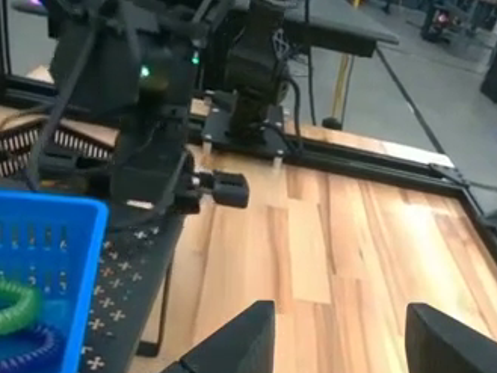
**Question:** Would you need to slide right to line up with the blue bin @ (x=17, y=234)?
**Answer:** No.

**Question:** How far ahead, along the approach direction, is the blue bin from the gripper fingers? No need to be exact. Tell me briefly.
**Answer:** Approximately 12 cm.

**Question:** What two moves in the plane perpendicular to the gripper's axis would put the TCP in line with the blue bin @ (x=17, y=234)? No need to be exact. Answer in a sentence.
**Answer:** The gripper should go 15 cm left and 3 cm down.

